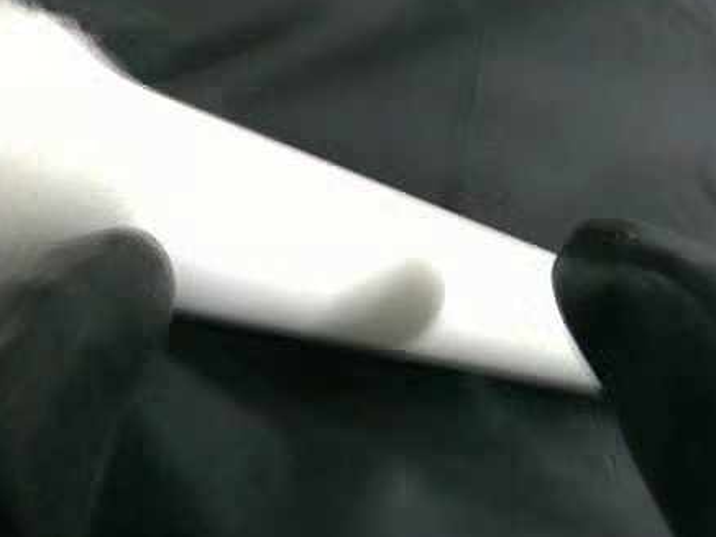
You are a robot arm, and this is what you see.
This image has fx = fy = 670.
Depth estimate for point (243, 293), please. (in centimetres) 11.0 centimetres
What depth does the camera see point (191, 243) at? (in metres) 0.104 metres
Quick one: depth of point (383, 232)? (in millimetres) 123 millimetres
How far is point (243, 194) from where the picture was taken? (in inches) 4.2 inches
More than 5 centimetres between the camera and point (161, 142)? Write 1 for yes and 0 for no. 1
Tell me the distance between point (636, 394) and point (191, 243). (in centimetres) 6.5 centimetres
